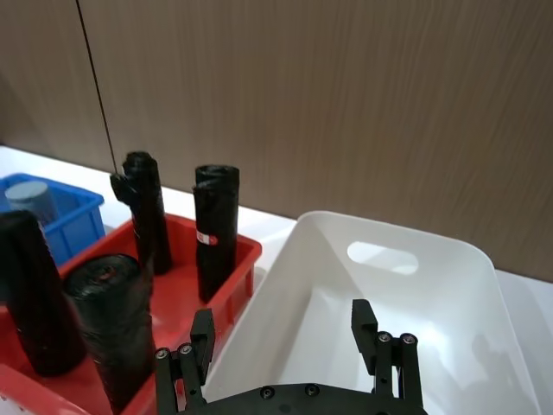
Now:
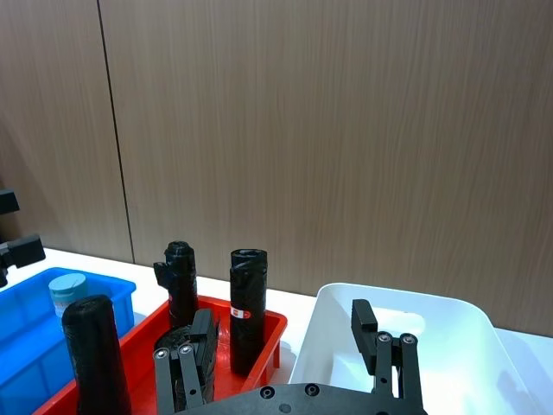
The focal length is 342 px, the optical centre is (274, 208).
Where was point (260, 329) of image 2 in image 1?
[229, 256]
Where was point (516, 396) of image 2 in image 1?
[509, 361]
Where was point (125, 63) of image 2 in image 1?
out of view
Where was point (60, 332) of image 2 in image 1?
hidden
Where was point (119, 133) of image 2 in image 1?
[84, 16]
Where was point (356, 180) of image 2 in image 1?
[363, 89]
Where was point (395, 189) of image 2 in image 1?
[409, 103]
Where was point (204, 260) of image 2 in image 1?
[188, 174]
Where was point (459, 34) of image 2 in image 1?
out of view
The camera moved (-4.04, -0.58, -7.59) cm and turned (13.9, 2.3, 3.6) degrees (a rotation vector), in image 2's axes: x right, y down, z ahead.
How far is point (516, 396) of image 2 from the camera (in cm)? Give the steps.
Same point in image 1: (509, 361)
Lens distortion: small
With the camera's turn undone = (509, 361) rotated by (-13.9, -2.3, -3.6) degrees = (535, 451)
Shift in y = 451 - 396 = 55 px
Pixels from centre = 451 - 208 = 243 px
Depth = (focal length * move down - pixels from centre * move ahead) / shift = (342 * (-0.58) - 243 * (-7.59)) / 55 = (-198.36 - (-1844.37)) / 55 = 1646.01 / 55 = 29.9 cm
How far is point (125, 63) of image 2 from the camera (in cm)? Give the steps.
Same point in image 1: out of view, so can't triangulate
Depth by eye ~ 61.3 cm
